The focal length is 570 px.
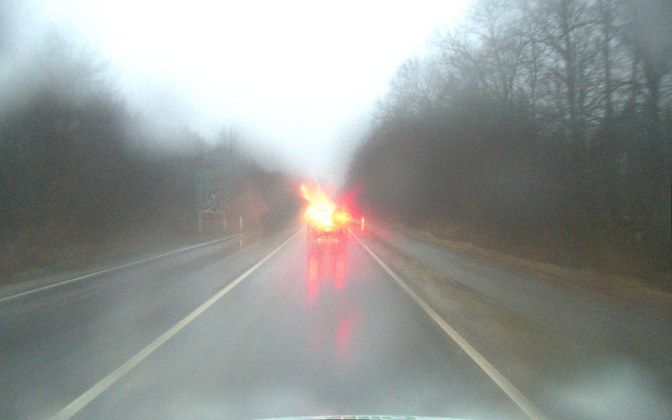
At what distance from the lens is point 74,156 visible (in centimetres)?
2850

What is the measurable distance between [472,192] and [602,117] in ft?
51.4

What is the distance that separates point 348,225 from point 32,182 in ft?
53.1

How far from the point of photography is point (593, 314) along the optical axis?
8.57 metres

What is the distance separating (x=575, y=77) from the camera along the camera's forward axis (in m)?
20.4

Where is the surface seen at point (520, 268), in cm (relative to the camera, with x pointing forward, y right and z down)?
(1462, 464, 154)

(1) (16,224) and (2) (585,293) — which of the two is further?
(1) (16,224)

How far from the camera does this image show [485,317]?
8.09 metres

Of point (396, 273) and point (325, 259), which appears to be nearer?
point (396, 273)

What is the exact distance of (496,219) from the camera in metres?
30.9

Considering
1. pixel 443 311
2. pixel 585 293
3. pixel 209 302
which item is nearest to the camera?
pixel 443 311

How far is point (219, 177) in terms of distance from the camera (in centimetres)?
4086

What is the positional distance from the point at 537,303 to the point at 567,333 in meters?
2.24

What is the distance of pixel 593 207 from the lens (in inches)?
794

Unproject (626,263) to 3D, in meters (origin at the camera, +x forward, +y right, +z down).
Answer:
(16.89, 8.53, 1.63)

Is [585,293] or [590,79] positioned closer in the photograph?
[585,293]

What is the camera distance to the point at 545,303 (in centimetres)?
943

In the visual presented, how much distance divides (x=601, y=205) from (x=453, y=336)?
49.8 ft

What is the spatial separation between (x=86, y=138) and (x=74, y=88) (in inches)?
178

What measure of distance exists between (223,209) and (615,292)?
33323 mm

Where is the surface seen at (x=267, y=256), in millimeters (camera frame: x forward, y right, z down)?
(17057, -2232, 1425)

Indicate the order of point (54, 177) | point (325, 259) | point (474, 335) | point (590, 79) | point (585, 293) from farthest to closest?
point (54, 177) → point (325, 259) → point (590, 79) → point (585, 293) → point (474, 335)

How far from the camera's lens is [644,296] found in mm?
10317
